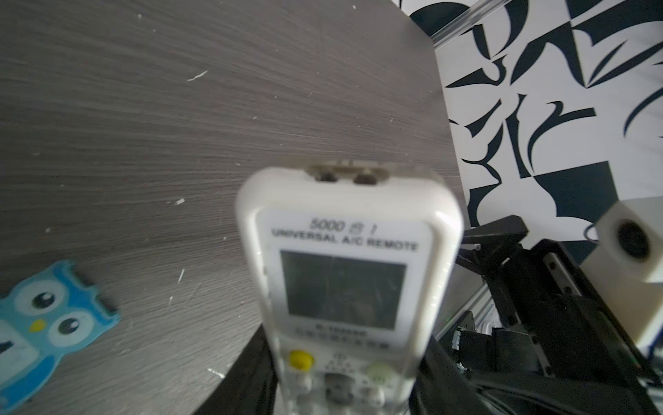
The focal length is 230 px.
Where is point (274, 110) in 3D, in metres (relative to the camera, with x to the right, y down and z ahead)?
(-0.078, -0.099, 0.278)

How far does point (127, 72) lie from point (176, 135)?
0.055 metres

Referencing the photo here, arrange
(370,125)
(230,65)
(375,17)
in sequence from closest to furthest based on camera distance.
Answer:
(230,65) → (370,125) → (375,17)

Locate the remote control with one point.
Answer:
[345,287]

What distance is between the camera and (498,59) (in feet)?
2.167

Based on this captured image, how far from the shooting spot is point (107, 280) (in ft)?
0.529

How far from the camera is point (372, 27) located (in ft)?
1.570

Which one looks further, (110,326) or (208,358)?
(208,358)

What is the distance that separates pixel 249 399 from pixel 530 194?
2.543 feet

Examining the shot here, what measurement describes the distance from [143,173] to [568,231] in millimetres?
824

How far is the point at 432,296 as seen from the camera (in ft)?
0.178

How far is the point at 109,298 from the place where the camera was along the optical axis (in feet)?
0.526

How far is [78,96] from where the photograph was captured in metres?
0.166

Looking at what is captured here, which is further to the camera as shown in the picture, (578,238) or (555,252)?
(578,238)

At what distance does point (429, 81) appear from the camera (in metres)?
0.646

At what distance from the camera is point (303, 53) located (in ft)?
1.079

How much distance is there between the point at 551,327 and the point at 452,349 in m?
0.342

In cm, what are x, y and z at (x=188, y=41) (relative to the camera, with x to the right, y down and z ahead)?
(-14.7, -14.2, 22.4)
